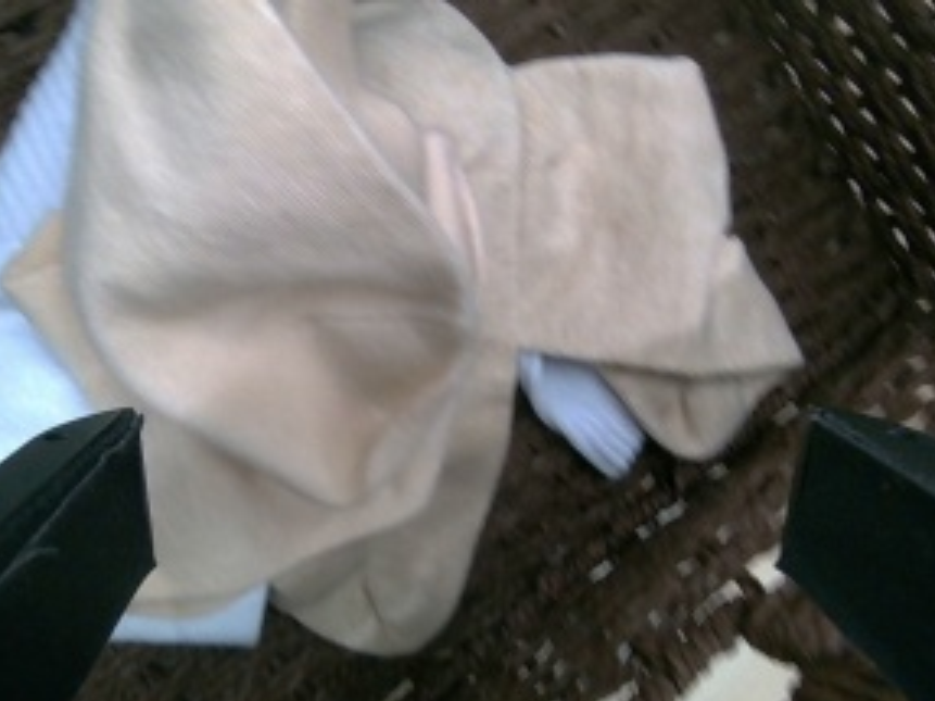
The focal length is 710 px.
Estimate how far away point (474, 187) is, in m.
0.17
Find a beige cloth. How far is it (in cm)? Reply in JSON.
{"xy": [376, 210], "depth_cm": 11.5}
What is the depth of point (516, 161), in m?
0.18
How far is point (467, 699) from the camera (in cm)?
18.8
